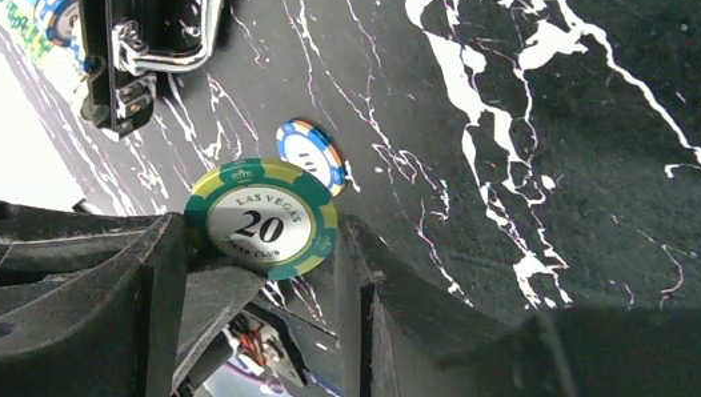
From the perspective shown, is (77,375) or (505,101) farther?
(505,101)

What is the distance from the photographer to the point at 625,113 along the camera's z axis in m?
0.150

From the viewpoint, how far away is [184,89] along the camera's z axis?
1.018 feet

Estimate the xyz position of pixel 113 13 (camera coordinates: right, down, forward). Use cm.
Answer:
(-10.2, -8.0, 23.6)

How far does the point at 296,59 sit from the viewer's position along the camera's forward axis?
0.226 meters

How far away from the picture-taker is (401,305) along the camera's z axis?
86 millimetres

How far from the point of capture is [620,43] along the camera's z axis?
0.140m

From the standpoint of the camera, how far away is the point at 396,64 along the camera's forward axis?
7.56 inches

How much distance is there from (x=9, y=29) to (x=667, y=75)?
326 millimetres

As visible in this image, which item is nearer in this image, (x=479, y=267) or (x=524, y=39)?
(x=524, y=39)

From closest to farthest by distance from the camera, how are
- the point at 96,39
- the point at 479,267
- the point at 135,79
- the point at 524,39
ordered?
the point at 524,39 → the point at 479,267 → the point at 96,39 → the point at 135,79

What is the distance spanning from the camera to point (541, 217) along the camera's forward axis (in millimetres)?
191

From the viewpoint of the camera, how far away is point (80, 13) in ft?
0.781

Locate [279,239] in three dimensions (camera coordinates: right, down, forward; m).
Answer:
(-0.019, 0.010, 0.149)

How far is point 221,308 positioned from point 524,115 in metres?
0.101

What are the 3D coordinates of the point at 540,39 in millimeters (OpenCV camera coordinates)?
(49, -41, 152)

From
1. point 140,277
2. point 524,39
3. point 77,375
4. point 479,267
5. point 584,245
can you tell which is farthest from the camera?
point 479,267

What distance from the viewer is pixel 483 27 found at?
0.161 metres

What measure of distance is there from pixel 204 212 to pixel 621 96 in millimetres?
107

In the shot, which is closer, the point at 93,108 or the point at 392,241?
the point at 392,241

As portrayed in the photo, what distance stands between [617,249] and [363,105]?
0.096 meters

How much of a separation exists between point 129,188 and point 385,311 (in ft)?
1.537

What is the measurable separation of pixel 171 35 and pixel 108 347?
23.9cm
